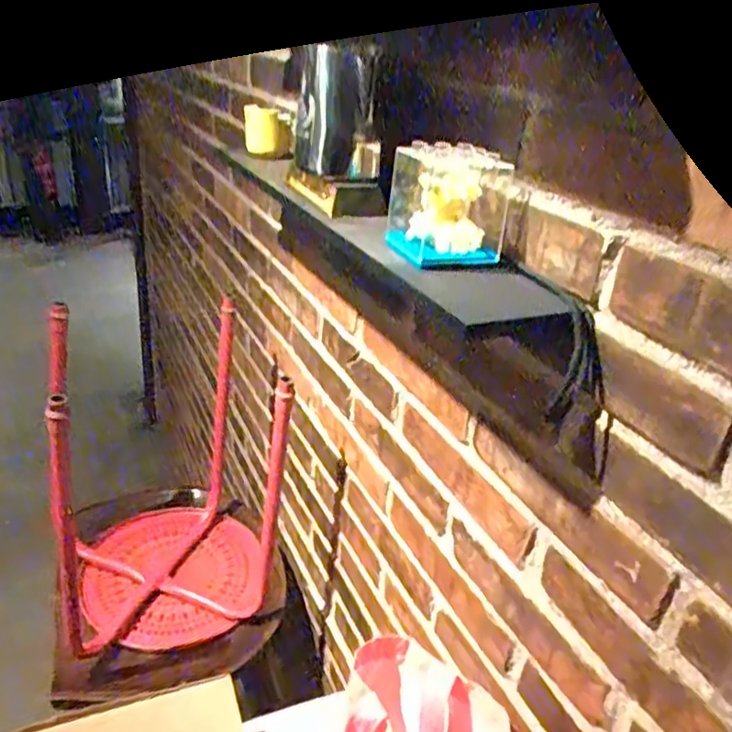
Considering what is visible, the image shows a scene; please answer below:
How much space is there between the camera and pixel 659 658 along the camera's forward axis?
1.410 feet

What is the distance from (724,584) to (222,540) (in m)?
0.837

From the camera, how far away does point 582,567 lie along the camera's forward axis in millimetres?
489

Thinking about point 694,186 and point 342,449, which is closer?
point 694,186

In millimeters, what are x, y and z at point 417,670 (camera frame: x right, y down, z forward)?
(49, 288, 619)

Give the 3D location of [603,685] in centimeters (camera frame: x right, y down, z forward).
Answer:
(17.6, 23.8, 48.5)

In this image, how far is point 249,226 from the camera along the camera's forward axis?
48.46 inches

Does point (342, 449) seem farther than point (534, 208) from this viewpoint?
Yes

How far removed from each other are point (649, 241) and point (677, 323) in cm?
5.3

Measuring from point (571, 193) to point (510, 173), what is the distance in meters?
0.067

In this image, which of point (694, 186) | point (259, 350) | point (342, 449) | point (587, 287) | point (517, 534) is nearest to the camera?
point (694, 186)

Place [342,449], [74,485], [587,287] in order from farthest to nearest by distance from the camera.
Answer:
[74,485] → [342,449] → [587,287]

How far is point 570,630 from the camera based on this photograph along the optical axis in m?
0.514

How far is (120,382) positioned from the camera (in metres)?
0.964

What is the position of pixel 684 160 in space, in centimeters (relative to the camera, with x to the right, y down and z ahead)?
(18.0, -11.6, 36.8)

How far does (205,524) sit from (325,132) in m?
0.804

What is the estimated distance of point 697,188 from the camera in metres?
0.367

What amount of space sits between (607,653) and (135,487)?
2.961 feet

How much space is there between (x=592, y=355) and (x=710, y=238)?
111 millimetres

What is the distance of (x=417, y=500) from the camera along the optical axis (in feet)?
2.354

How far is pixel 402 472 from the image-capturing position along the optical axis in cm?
74.9

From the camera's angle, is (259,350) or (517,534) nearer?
(517,534)

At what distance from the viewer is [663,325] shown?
1.324ft
